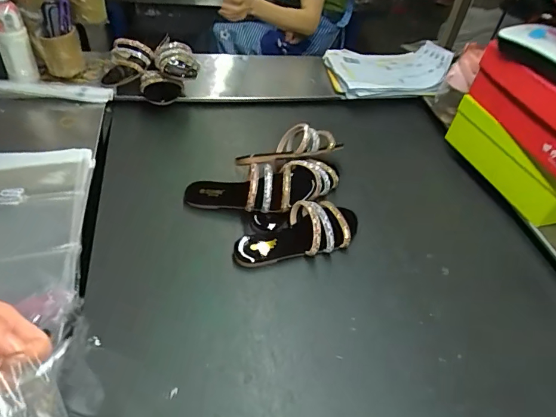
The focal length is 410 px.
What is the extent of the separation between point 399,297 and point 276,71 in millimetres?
784

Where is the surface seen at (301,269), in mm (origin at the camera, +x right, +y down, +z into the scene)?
(39, 104, 715)

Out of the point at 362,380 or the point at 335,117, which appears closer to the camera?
the point at 362,380

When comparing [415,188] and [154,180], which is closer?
[415,188]

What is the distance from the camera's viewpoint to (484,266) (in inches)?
28.93

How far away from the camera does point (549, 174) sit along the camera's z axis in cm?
75.6

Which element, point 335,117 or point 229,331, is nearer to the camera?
point 229,331

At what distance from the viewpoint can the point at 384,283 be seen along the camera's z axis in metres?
0.718

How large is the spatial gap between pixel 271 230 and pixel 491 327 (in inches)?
15.12

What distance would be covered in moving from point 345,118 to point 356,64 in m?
0.240

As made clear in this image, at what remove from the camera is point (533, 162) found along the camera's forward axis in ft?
2.569

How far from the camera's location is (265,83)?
124.4cm

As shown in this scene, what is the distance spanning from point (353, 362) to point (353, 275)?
153 mm

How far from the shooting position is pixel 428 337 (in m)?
0.653

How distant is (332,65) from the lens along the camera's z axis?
119.3cm

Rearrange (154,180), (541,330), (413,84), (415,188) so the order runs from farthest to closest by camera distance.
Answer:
(413,84) → (154,180) → (415,188) → (541,330)

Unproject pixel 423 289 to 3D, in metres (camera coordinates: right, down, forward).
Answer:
(0.245, 0.136, 0.712)

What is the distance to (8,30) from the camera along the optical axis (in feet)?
2.890

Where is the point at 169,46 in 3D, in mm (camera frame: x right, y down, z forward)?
(-264, -396, 991)

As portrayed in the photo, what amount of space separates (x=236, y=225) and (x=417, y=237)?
338 mm

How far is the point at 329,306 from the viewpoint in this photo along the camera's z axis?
2.194ft

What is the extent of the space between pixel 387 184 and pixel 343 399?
47.1 centimetres

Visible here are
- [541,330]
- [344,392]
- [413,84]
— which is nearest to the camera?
[344,392]
